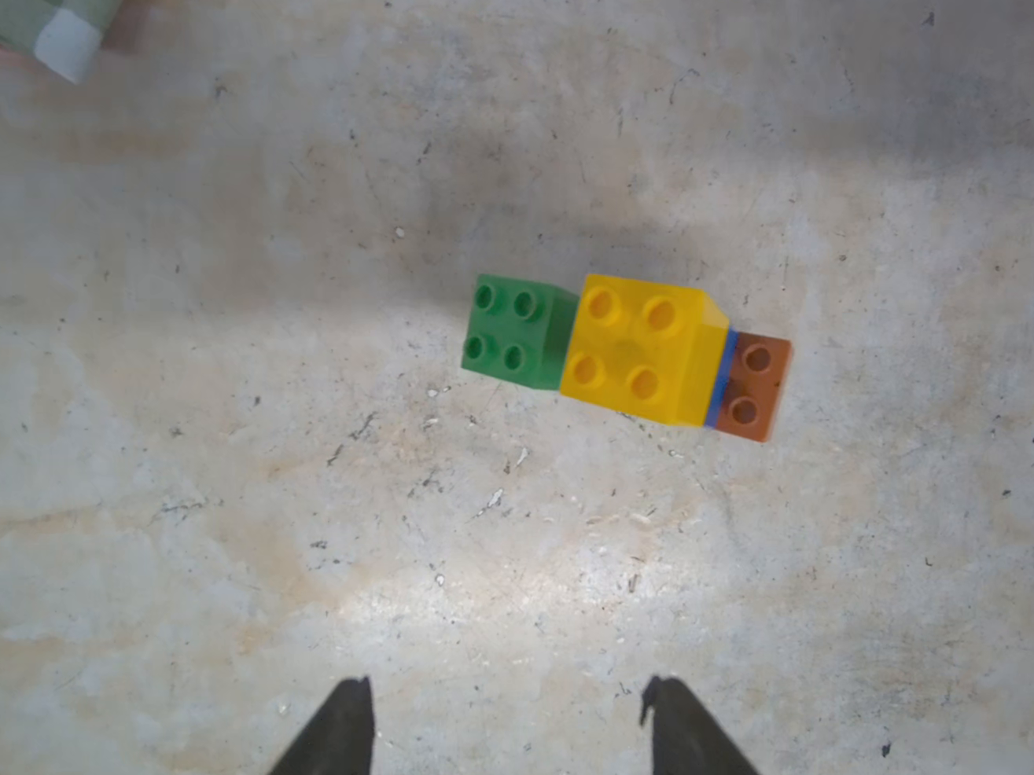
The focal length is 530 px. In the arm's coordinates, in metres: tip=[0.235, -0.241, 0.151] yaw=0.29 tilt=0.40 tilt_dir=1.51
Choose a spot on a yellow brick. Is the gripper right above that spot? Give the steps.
Yellow brick: at (653, 330)
Going straight down, the gripper lands at: (447, 482)
Offset right in the image ≈ 0.044 m
Offset up in the image ≈ 0.061 m
Image right, in the arm's axes = (cos(yaw), sin(yaw)) = (cos(0.29), sin(0.29)) = (0.958, 0.286)
Image up, in the arm's axes = (-sin(yaw), cos(yaw)) = (-0.286, 0.958)
Move = offset right × image right + offset up × image up = 0.044 × (0.958, 0.286) + 0.061 × (-0.286, 0.958) = (0.025, 0.071) m
New position = tip + move = (0.235, -0.241) + (0.025, 0.071) = (0.260, -0.170) m
Distance to move = √(0.025² + 0.071²) = 0.075 m
Lined up (within 0.02 m)? 0.075 ≥ 0.02, so no
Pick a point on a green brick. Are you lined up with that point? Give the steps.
Green brick: at (521, 317)
Going straight down, the gripper lands at: (447, 482)
Offset right in the image ≈ 0.019 m
Offset up in the image ≈ 0.065 m
Image right, in the arm's axes = (cos(yaw), sin(yaw)) = (cos(0.29), sin(0.29)) = (0.958, 0.286)
Image up, in the arm's axes = (-sin(yaw), cos(yaw)) = (-0.286, 0.958)
Move = offset right × image right + offset up × image up = 0.019 × (0.958, 0.286) + 0.065 × (-0.286, 0.958) = (0.000, 0.068) m
New position = tip + move = (0.235, -0.241) + (0.000, 0.068) = (0.235, -0.173) m
Distance to move = √(0.000² + 0.068²) = 0.068 m
Lined up (within 0.02 m)? 0.068 ≥ 0.02, so no
